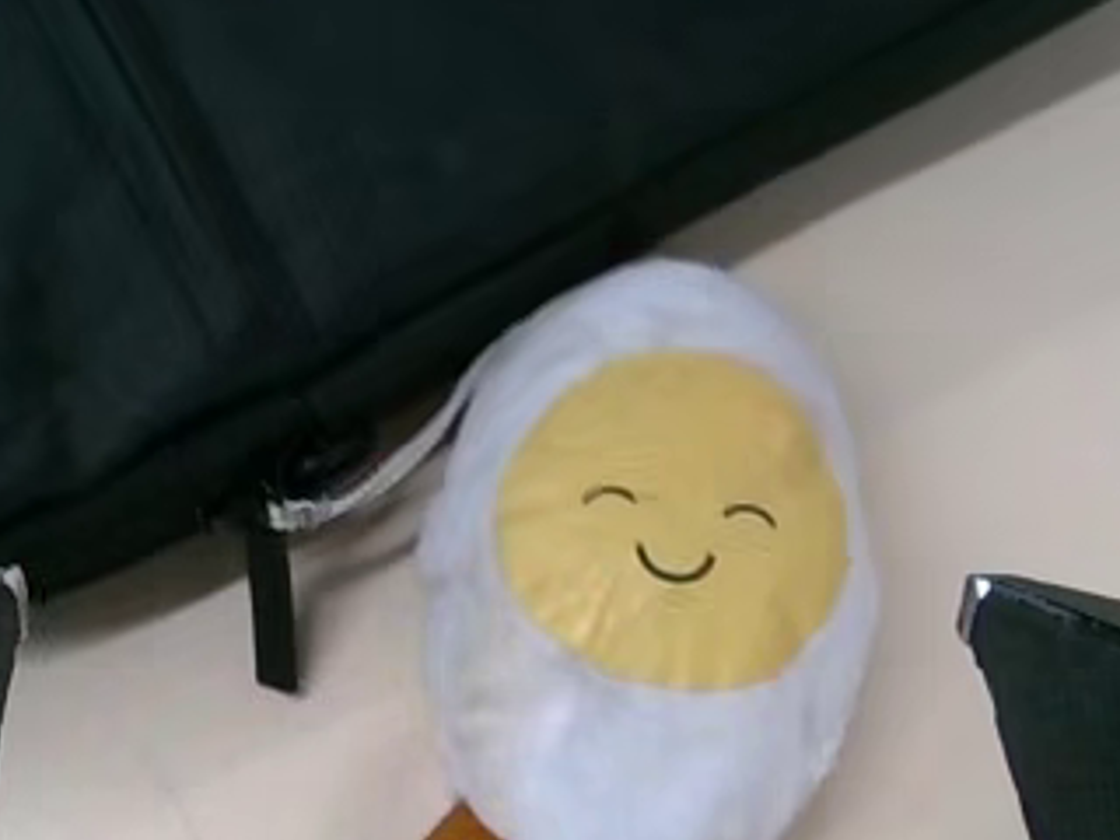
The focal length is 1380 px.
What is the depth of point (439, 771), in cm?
21.2
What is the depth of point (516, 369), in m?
0.200
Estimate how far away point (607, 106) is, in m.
0.208
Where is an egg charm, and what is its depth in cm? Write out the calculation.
Pixel: (645, 568)
Edge pixels: (427, 631), (828, 765)
Apparent size = sqrt((828 - 427)^2 + (765 - 631)^2) = 423 px
Physical size: about 5.6 cm
Depth = focal length * physical size / apparent size = 1380 * 5.6 / 423 = 18.3 cm
